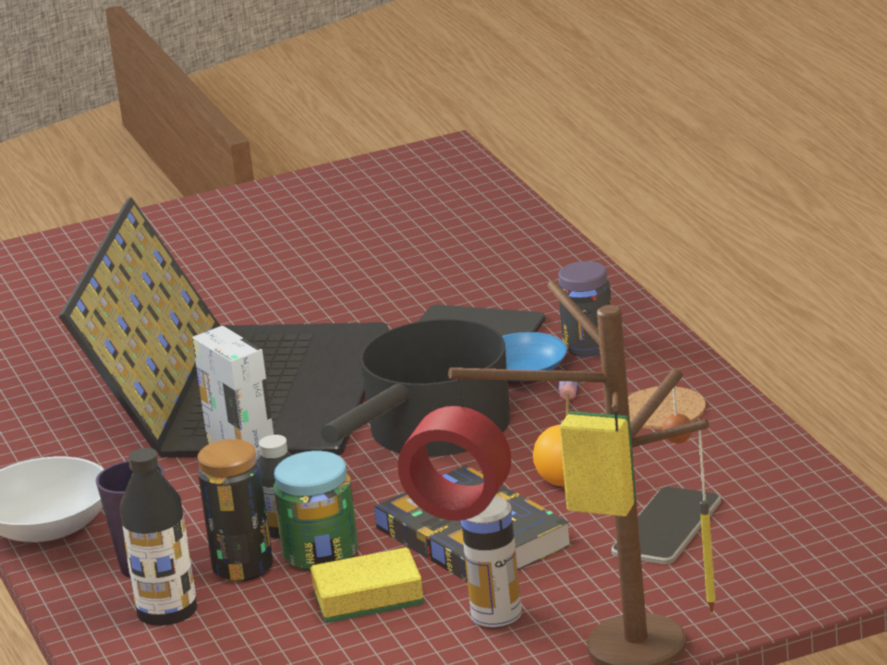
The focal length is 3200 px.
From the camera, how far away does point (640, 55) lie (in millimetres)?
6772

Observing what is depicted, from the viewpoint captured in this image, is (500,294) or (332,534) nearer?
(332,534)

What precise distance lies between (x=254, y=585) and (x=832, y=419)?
1962 mm

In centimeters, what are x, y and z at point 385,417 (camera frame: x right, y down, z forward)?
(-6.7, 9.8, 369.2)

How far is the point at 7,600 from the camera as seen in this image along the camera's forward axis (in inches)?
195.43

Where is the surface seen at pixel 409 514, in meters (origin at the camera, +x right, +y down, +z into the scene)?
(-0.037, 0.200, 3.512)

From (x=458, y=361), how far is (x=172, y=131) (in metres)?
2.560

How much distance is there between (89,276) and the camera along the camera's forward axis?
12.398ft

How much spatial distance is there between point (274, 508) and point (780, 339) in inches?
83.86

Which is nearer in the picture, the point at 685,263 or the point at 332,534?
the point at 332,534

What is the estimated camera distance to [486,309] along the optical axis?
400.7cm

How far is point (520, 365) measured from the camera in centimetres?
386.9

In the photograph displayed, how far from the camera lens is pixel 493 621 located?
3328mm

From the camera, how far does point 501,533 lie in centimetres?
328.6

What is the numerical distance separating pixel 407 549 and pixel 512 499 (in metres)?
0.151

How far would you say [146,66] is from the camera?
6350 mm

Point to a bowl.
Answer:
[47, 498]

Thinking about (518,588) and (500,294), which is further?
(500,294)

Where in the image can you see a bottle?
(156, 544)
